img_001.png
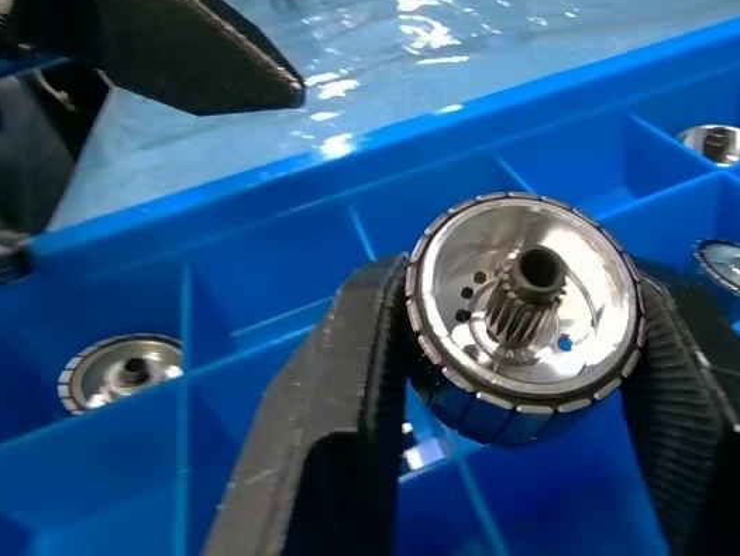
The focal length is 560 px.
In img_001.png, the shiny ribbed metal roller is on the right.
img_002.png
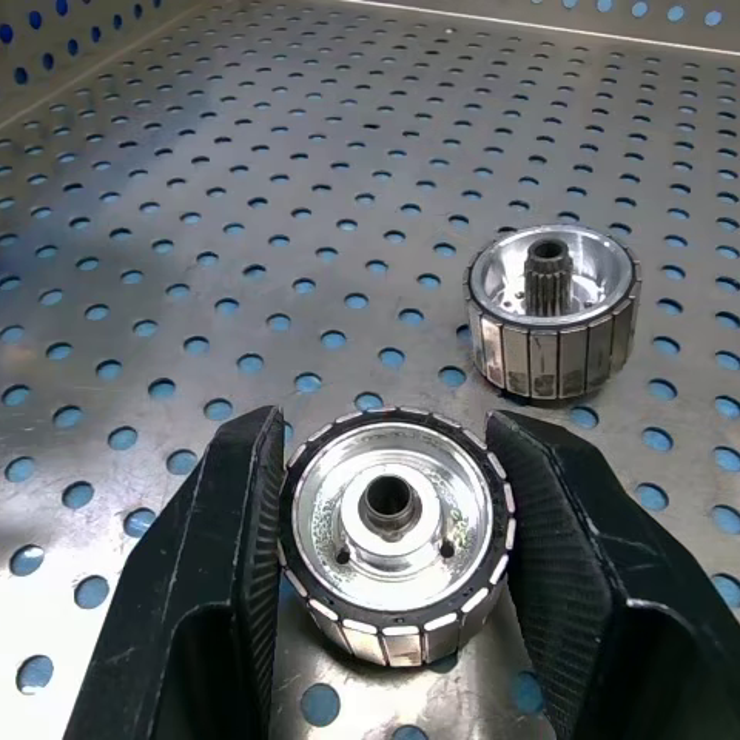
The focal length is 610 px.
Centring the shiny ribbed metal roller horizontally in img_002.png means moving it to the left.
